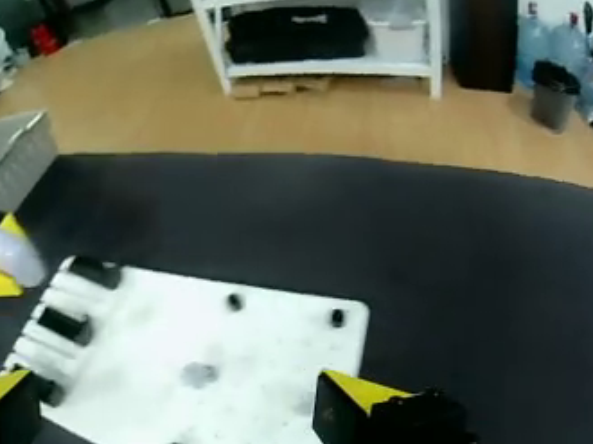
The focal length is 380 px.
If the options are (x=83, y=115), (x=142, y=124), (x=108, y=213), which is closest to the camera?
(x=108, y=213)

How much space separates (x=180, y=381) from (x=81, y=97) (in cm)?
279.1

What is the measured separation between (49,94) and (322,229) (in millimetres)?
3268

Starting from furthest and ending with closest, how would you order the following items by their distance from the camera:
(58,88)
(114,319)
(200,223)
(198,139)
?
(58,88) > (198,139) > (200,223) > (114,319)

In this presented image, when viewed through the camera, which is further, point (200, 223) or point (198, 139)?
point (198, 139)

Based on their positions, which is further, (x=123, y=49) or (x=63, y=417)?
(x=123, y=49)

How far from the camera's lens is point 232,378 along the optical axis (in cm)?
25.0

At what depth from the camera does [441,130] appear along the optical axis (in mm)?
1588

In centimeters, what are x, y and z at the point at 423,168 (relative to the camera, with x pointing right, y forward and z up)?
(13.3, 37.7, 5.5)

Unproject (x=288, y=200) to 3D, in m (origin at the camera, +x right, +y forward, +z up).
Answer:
(-0.008, 0.370, 0.021)

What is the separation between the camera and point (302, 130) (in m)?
1.702

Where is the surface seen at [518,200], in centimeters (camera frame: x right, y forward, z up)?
(22.6, 33.4, 2.4)

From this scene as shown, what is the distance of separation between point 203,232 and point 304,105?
1595 mm

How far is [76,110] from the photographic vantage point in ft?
7.406

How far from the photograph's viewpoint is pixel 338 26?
171.2 cm

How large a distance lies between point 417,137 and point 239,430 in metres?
1.549

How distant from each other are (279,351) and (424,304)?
11.7cm

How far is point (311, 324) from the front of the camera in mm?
274

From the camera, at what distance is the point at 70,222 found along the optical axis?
15.44 inches

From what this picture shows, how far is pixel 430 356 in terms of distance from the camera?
25.2cm

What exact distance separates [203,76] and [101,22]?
2259 millimetres

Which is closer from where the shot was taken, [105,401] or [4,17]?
[105,401]

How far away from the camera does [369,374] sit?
0.817 ft
